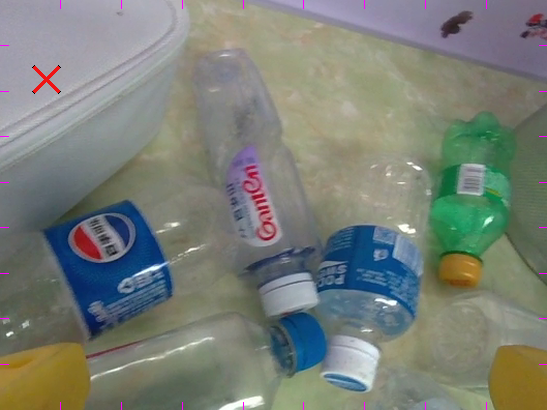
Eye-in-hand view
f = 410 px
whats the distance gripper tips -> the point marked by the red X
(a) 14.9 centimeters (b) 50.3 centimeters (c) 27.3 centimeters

a

